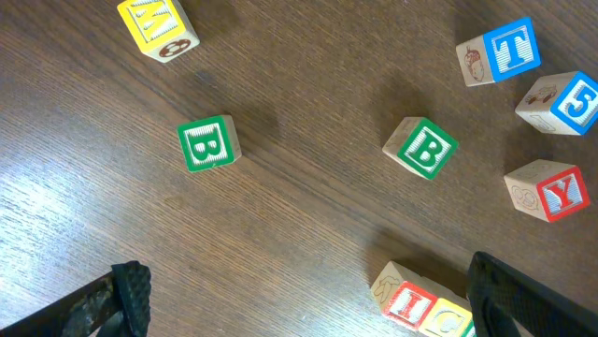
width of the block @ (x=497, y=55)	1.2 inches
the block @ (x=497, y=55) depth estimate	7.3 inches
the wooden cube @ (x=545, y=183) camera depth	7.8 inches
